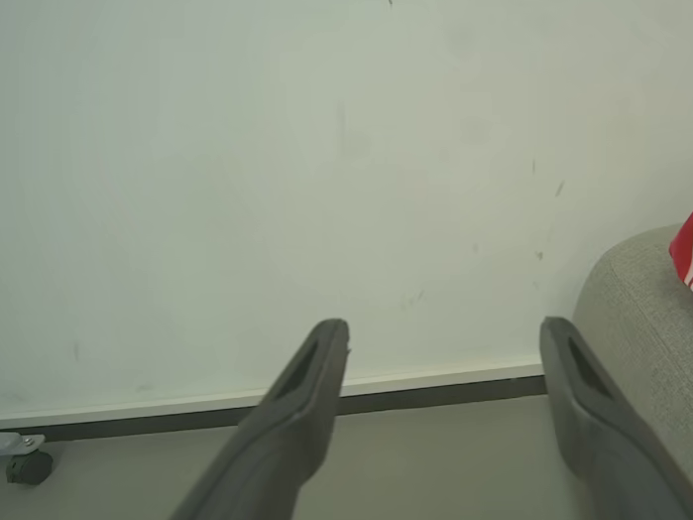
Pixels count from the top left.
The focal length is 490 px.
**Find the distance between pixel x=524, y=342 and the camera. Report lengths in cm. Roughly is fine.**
About 69 cm

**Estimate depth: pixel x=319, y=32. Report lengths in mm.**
About 603 mm

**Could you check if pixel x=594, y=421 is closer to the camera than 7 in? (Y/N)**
Y

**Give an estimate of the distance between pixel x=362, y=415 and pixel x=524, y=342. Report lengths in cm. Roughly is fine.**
About 31 cm

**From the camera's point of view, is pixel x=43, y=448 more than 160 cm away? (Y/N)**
N

